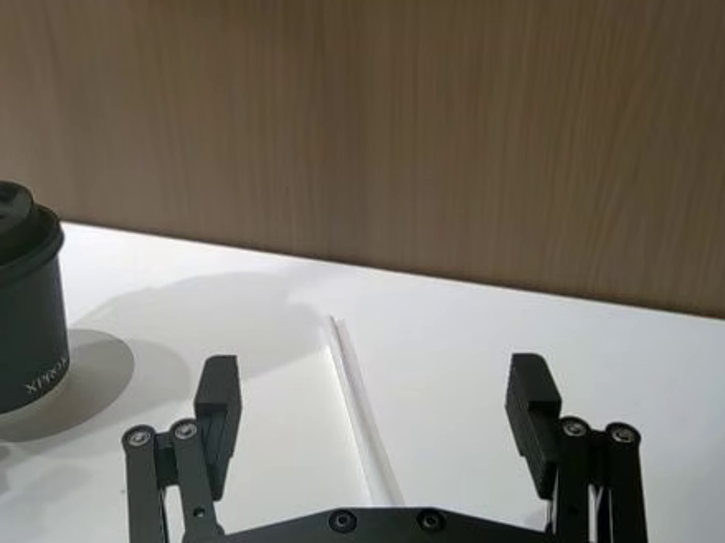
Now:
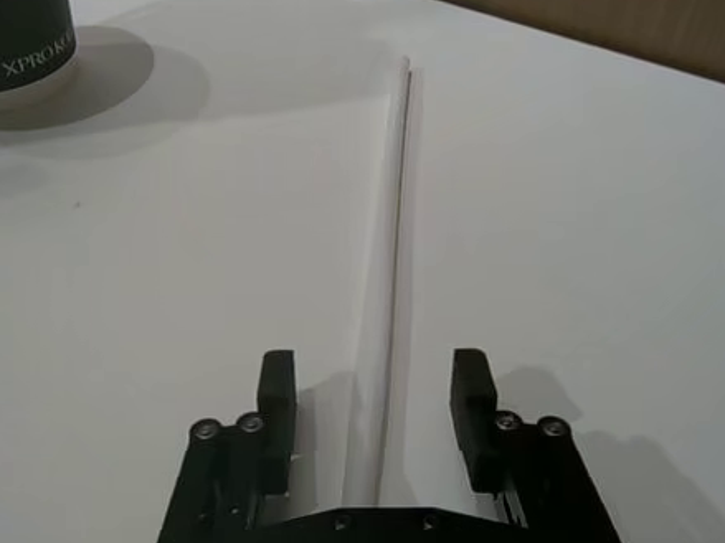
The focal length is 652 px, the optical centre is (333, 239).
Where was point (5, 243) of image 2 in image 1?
[73, 539]
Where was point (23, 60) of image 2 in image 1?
[41, 378]
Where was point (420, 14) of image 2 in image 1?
[324, 275]
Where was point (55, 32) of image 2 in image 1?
[61, 351]
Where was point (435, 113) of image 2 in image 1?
[365, 354]
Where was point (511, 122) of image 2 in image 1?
[420, 351]
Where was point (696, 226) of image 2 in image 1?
[564, 401]
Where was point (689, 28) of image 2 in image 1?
[514, 260]
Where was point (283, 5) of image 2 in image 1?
[216, 286]
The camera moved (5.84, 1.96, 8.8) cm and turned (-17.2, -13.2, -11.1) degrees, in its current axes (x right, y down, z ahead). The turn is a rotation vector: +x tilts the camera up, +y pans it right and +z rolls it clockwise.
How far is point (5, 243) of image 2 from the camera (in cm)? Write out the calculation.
Match in image 1: (73, 539)
Lens distortion: small
Without the rotation = (73, 539) rotated by (17.2, 13.2, 11.1) degrees = (220, 281)
Disparity in x = 220 - 5 = 215 px
Pixels from centre = 220 - 333 = -113 px
Depth = (focal length · move right - pixels from centre · move ahead) / disparity = (652 · 5.84 - (-113) · 8.8) / 215 = (3807.68 - (-994.4)) / 215 = 4802.08 / 215 = 22.3 cm
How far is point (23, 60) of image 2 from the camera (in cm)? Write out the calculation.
Match in image 1: (41, 378)
Lens distortion: small
Without the rotation = (41, 378) rotated by (17.2, 13.2, 11.1) degrees = (208, 137)
Disparity in x = 208 - 23 = 185 px
Pixels from centre = 208 - 333 = -125 px
Depth = (focal length · move right - pixels from centre · move ahead) / disparity = (652 · 5.84 - (-125) · 8.8) / 185 = (3807.68 - (-1100)) / 185 = 4907.68 / 185 = 26.5 cm
